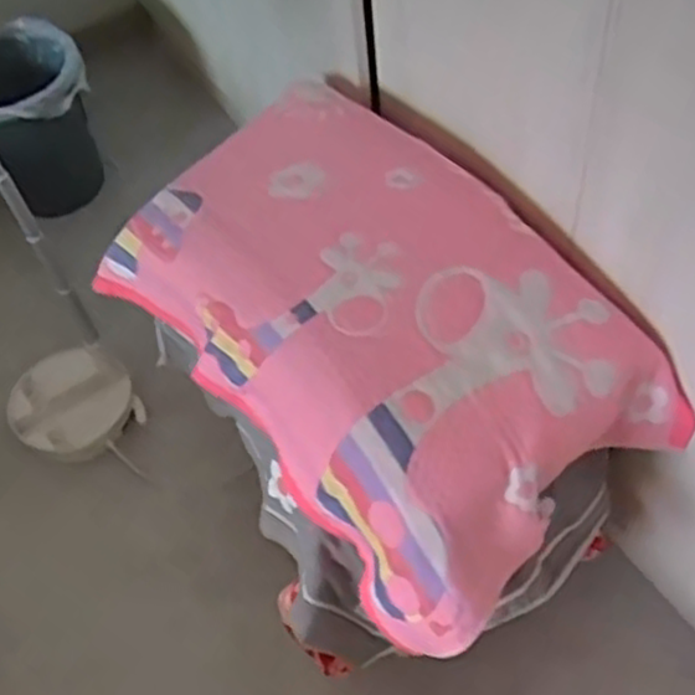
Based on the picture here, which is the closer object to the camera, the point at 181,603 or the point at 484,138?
the point at 484,138

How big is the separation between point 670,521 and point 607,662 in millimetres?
267

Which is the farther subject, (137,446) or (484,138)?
(137,446)

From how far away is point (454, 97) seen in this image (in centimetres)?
104.6

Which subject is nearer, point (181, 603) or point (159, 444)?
point (181, 603)

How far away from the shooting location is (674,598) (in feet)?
4.04

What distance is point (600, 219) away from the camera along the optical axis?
3.234 ft

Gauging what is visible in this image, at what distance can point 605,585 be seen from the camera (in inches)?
50.64

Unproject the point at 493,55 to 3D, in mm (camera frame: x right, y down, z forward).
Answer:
(152, -303, 951)

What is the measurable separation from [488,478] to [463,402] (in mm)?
78

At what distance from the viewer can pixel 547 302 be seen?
0.93 metres

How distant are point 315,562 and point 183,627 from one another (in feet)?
1.49

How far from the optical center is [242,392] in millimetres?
987

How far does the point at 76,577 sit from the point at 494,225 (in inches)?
33.40

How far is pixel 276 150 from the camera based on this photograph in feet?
3.57

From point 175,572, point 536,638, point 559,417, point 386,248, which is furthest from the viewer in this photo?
point 175,572

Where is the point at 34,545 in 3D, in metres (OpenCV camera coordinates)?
(-0.483, 0.306, 1.396)

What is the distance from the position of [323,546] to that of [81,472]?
614 mm

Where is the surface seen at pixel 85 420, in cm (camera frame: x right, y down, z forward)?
(-43.3, 12.0, 150.0)

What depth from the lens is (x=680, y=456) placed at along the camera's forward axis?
102.3cm

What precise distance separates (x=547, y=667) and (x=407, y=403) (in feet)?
1.96

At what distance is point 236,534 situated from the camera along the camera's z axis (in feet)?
4.95

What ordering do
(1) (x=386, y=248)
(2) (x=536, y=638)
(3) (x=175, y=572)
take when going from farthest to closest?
(3) (x=175, y=572)
(2) (x=536, y=638)
(1) (x=386, y=248)
